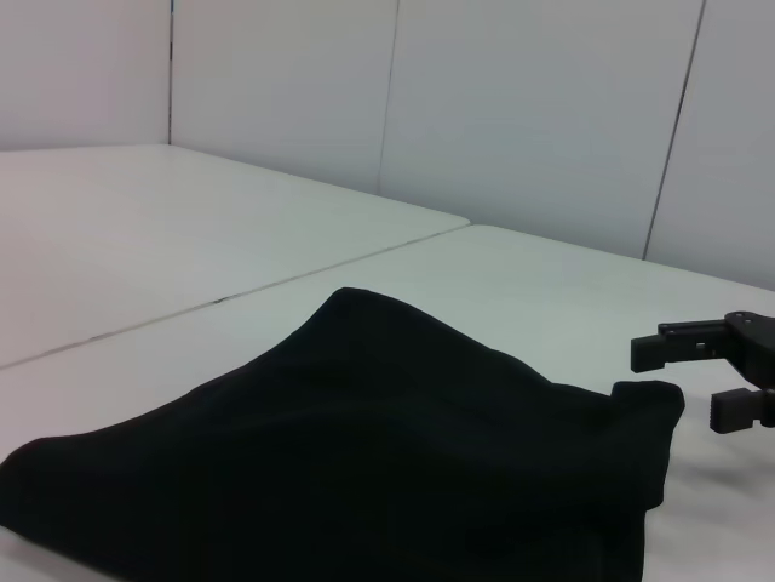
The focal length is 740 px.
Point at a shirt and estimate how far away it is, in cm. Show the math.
Pixel: (365, 461)
Edge pixels: (76, 434), (672, 434)
Span in the image = 672 − 76 = 596 px
Real span ≈ 30.3 cm
Distance from the camera = focal length × real span ÷ span in the image = 740 × 30.3 ÷ 596 = 37.6 cm
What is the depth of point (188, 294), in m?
0.57
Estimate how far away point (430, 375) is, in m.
0.44
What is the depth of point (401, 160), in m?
1.00
